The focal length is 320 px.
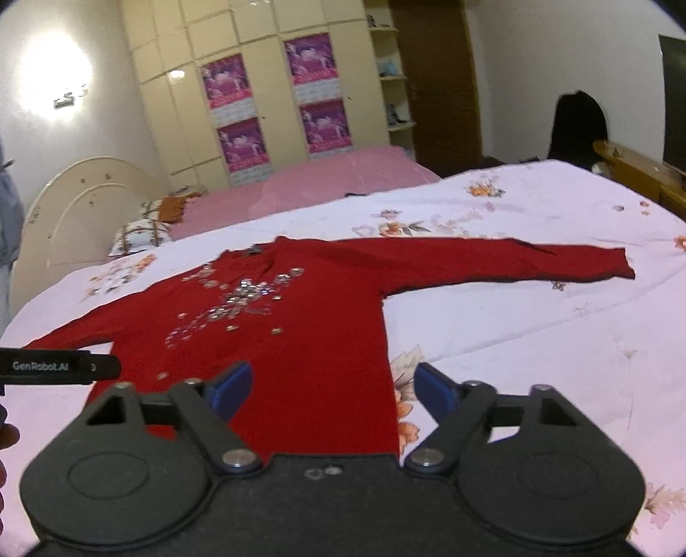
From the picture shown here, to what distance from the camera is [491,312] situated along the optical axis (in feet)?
1.146

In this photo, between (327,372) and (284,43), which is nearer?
(327,372)

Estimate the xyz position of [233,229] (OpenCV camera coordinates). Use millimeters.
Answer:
(-247, -152, 736)

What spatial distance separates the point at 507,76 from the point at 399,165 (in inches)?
77.01

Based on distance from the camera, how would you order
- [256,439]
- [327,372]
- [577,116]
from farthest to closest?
[577,116], [327,372], [256,439]

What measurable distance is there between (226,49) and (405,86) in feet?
5.817

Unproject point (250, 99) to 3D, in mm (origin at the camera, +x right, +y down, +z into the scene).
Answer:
(-729, -1657, 2299)

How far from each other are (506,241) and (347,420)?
1.252 ft

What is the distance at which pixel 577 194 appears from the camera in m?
0.506

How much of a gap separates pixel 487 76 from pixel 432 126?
0.908 m

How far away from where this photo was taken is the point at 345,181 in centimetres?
159.0

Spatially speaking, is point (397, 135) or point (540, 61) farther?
point (397, 135)

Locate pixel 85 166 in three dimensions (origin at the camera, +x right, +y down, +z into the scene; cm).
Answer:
(-155.5, -78.3, 141.1)

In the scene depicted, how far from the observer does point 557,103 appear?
1.613m

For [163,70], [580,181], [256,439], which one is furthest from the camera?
[163,70]

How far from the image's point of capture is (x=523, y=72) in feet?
6.434

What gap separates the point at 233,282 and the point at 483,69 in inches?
141.63

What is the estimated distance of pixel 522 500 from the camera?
0.132ft

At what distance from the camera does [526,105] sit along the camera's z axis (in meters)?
2.154

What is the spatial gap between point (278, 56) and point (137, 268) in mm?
2372

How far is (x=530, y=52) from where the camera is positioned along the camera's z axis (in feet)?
5.652

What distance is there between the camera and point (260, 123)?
2.442m

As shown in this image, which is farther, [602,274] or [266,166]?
[266,166]
